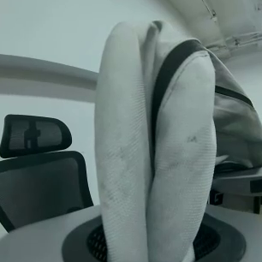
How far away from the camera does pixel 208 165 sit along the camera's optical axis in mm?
59

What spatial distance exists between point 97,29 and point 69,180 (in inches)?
36.61

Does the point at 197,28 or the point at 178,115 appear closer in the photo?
the point at 178,115

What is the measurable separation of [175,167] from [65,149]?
69.4 centimetres

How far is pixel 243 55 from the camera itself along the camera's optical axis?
7.059 feet

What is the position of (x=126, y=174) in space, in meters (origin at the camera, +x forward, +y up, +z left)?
(0.060, -0.021, 0.003)

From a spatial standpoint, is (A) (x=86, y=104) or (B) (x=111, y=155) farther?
(A) (x=86, y=104)

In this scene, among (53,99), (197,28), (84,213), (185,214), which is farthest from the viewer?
(197,28)

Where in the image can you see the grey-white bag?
[156,166]

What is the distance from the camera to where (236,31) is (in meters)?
1.653

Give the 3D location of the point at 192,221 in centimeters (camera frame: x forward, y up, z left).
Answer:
(5.6, -5.0, -3.2)

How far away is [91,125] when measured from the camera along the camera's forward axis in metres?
0.867

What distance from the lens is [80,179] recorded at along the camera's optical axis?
67.9 cm

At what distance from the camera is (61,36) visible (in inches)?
23.36

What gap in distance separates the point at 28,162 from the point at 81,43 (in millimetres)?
682

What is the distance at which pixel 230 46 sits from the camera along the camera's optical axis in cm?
205.4

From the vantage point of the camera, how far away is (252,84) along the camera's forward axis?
80.91 inches
